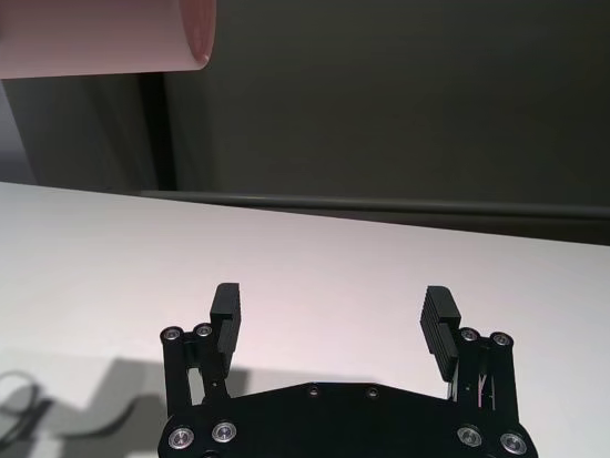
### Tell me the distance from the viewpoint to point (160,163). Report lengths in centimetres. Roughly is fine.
102

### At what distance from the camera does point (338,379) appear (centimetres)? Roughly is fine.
27

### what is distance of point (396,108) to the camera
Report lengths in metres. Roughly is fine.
0.87

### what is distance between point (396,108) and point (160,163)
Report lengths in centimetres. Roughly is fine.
55

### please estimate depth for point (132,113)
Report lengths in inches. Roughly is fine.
35

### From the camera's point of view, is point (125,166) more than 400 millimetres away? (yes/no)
yes

